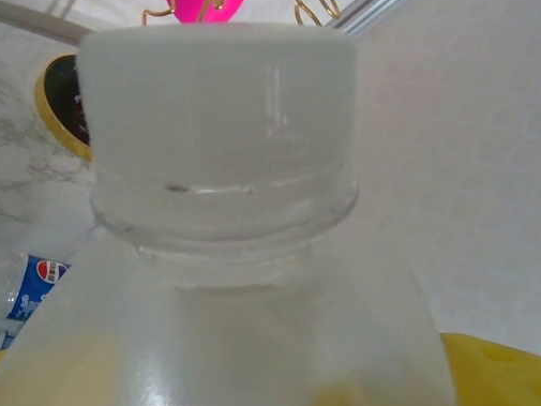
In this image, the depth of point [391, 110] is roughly 724 mm.
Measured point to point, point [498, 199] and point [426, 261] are 144 mm apart.
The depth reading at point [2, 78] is 473 mm.
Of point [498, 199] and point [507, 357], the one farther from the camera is point [498, 199].
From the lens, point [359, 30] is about 756 mm away.
